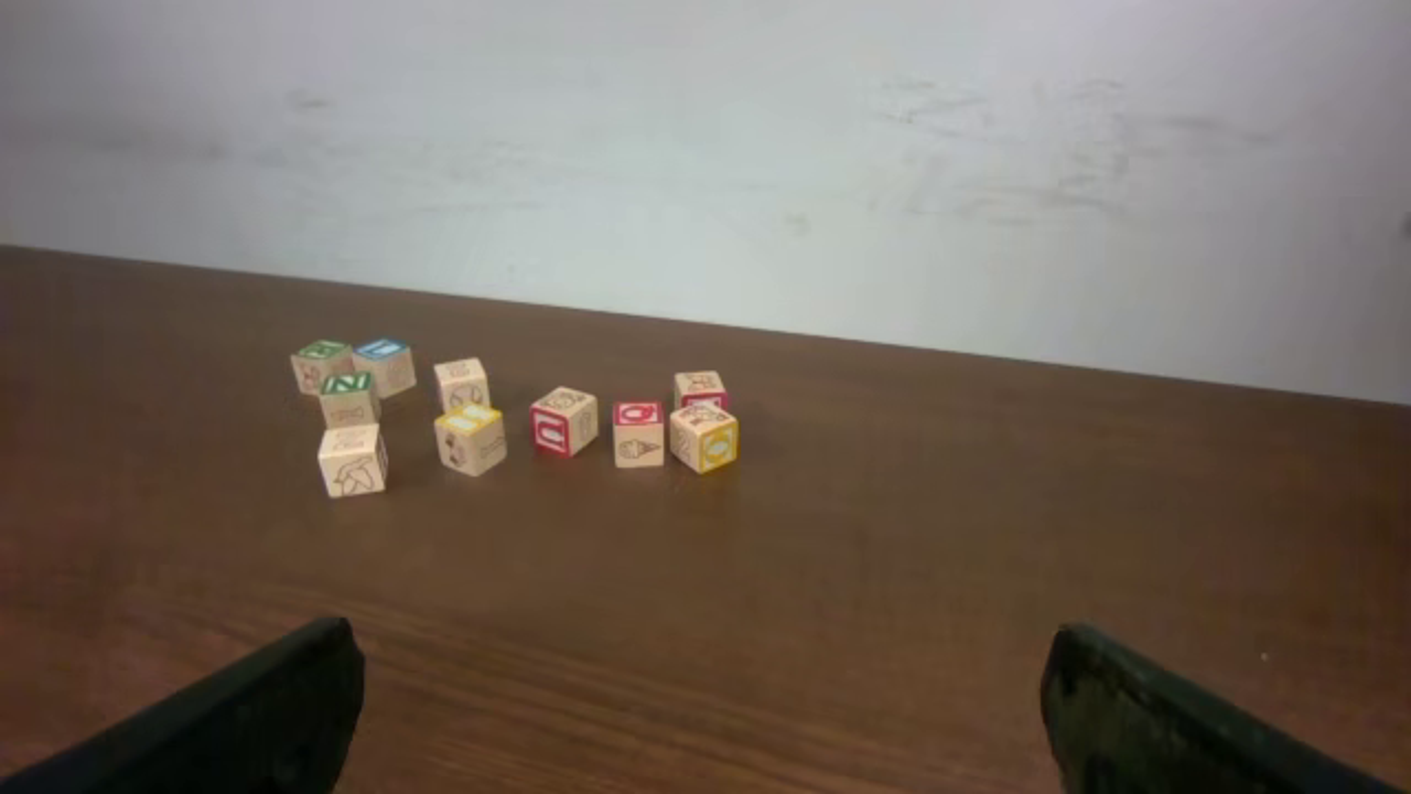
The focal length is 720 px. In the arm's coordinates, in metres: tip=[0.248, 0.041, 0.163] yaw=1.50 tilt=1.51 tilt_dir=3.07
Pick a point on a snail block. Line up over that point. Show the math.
Snail block: pixel (640, 420)
Going straight down, the gripper lands: below the picture
Error right in the picture ≈ -0.035 m
Error up in the picture ≈ 0.312 m
Picture right, in the arm's axes = (cos(yaw), sin(yaw)) = (cos(1.50), sin(1.50)) = (0.071, 0.997)
Picture up, in the arm's axes = (-sin(yaw), cos(yaw)) = (-0.997, 0.071)
Move = error right × picture right + error up × picture up = -0.035 × (0.071, 0.997) + 0.312 × (-0.997, 0.071) = (-0.314, -0.013) m
Goal = tip + move = (0.248, 0.041) + (-0.314, -0.013) = (-0.066, 0.028) m
Length of the move = √((-0.314)² + (-0.013)²) = 0.314 m
Lined up to begin with (within 0.02 m)? 0.314 ≥ 0.02, so no
